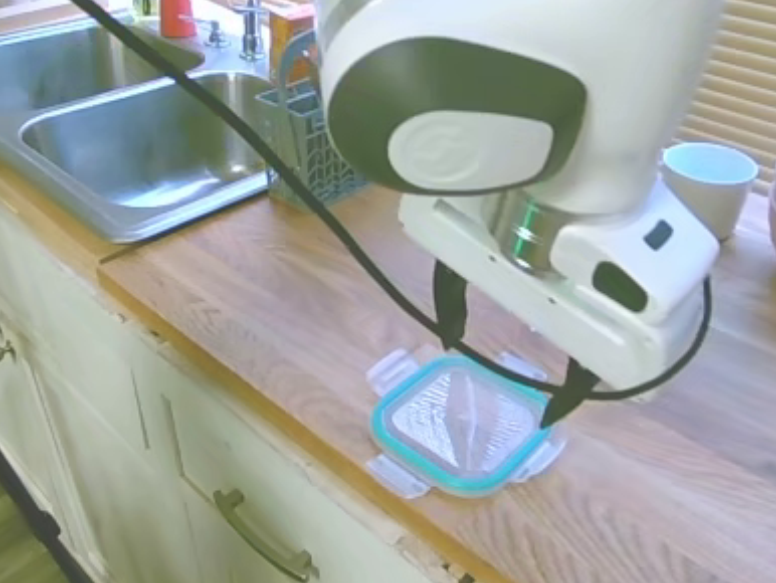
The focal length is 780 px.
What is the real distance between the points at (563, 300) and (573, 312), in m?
0.009
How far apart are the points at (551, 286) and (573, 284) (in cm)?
1.6
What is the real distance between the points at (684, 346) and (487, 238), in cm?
12.9
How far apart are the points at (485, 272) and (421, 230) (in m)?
0.054
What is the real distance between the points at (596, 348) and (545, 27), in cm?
21.5
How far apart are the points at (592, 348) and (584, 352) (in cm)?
0.8
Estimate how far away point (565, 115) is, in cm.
32.6
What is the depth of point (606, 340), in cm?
44.8
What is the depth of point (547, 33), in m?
0.318
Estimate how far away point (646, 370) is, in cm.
43.6
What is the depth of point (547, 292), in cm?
46.2
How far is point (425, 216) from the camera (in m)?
0.506
